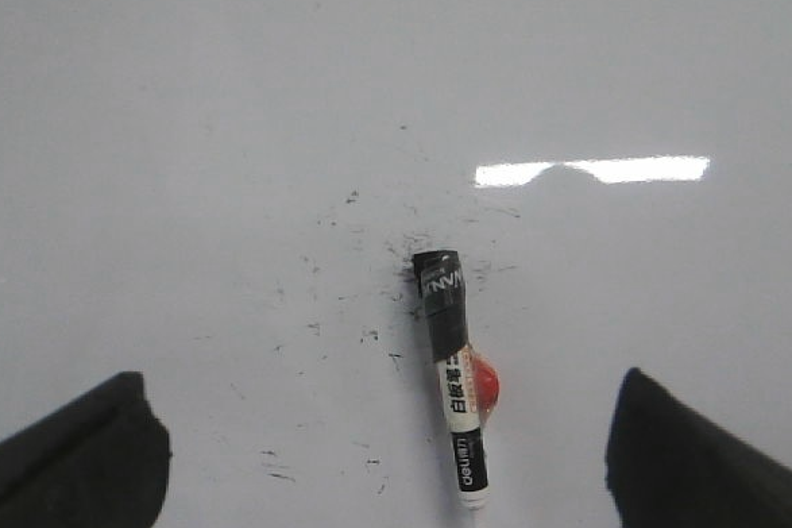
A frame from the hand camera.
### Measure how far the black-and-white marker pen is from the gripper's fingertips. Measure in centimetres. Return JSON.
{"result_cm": 18.5}

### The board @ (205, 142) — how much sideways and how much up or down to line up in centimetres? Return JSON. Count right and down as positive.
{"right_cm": -8.7, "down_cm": -2.0}

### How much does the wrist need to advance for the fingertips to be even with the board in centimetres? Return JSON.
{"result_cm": 22.6}

